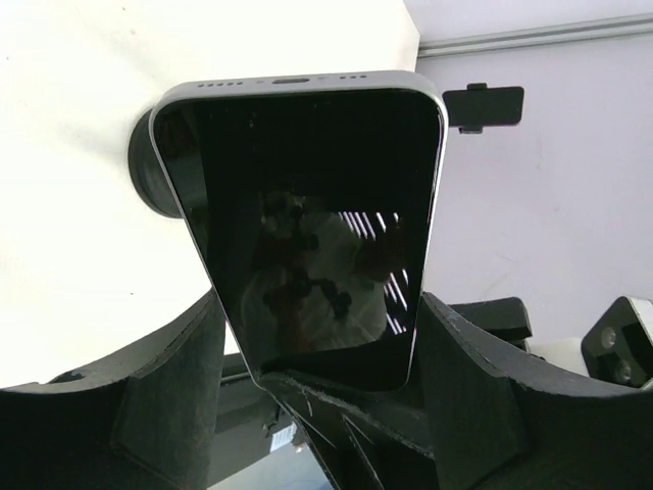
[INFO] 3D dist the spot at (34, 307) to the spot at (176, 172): 28 centimeters
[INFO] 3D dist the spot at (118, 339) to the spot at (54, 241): 11 centimeters
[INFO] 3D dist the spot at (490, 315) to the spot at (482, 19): 88 centimeters
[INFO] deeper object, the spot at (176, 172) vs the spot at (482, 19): the spot at (482, 19)
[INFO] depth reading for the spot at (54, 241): 31 centimeters
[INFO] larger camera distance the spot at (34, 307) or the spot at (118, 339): the spot at (118, 339)
